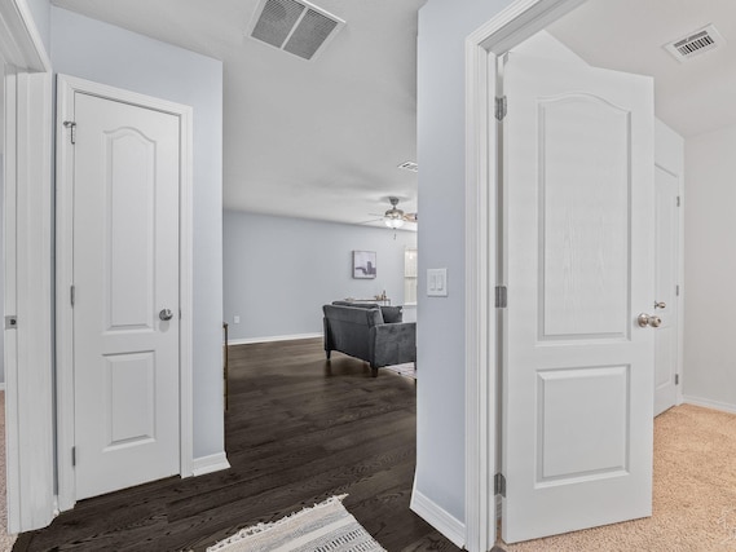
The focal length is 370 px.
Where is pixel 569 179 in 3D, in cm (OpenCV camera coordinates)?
(89, -43, 160)

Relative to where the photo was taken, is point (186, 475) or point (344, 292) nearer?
point (186, 475)

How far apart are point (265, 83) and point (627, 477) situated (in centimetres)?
311

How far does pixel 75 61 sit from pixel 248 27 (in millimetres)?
883

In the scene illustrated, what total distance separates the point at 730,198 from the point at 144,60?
458 cm

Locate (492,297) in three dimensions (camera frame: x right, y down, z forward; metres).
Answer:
(0.52, 0.09, 1.52)

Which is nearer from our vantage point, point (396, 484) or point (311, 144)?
point (396, 484)

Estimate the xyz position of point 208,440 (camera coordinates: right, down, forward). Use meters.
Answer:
(-0.96, 1.00, 2.26)

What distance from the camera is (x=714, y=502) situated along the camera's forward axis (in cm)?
186

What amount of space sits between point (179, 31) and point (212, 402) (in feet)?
6.99

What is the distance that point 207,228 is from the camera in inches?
89.2

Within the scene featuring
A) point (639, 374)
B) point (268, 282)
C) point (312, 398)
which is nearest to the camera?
point (639, 374)

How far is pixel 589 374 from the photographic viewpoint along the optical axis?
1.61m

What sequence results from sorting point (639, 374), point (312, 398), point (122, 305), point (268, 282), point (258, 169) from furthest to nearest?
point (268, 282) > point (258, 169) > point (312, 398) > point (122, 305) > point (639, 374)

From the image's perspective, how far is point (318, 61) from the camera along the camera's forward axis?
231cm

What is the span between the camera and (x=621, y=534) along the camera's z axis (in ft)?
5.24

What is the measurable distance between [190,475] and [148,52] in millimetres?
2415

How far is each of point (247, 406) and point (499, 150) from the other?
3.04m

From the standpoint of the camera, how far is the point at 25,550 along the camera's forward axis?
1.58 metres

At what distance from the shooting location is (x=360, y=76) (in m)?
2.48

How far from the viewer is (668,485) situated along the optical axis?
201 cm

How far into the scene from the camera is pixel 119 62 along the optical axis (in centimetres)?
202
